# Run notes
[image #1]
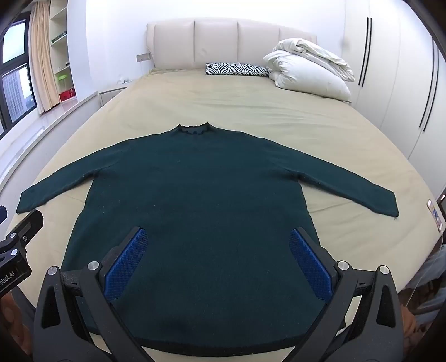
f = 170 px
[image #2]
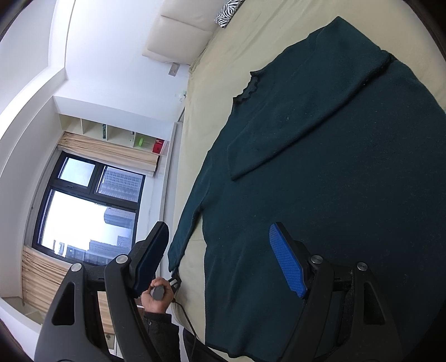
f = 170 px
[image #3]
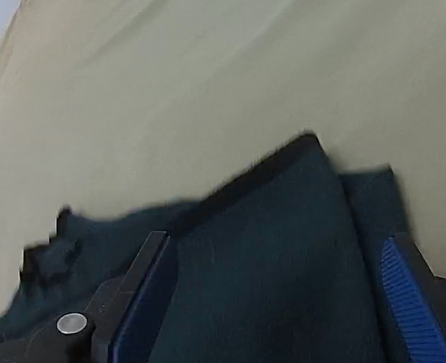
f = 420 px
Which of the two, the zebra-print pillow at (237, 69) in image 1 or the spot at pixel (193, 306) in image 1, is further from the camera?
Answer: I think the zebra-print pillow at (237, 69) in image 1.
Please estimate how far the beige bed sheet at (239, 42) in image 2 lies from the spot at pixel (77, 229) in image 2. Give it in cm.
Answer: Just about 304.6 centimeters.
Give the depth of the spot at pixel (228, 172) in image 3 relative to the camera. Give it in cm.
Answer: About 23.9 centimeters from the camera.
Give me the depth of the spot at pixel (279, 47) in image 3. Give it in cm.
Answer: Close to 25.0 centimeters.
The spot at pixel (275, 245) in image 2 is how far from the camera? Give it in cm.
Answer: The spot at pixel (275, 245) in image 2 sits about 10.3 centimeters away.
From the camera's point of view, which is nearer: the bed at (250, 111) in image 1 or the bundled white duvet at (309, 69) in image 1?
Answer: It's the bed.
